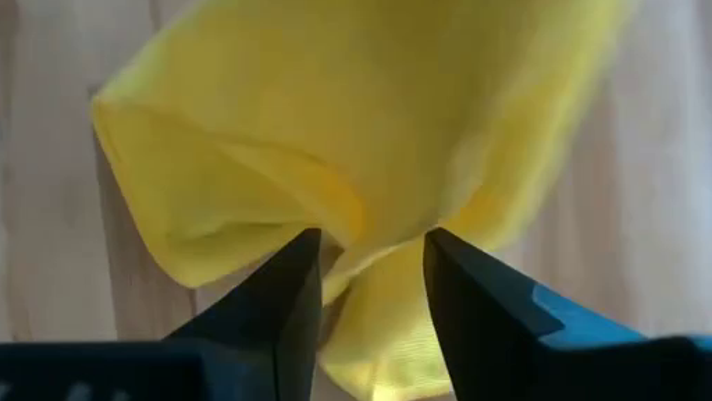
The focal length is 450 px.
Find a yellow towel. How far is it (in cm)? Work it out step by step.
Pixel: (352, 103)
Endpoints: (197, 4), (551, 179)
Apparent size = sqrt((551 - 197)^2 + (179 - 4)^2) = 395 px
Real size: about 22.3 cm
Depth = focal length * real size / apparent size = 450 * 22.3 / 395 = 25.4 cm
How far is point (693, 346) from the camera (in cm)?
3.6
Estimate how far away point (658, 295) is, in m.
0.27
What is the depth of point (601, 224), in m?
0.27
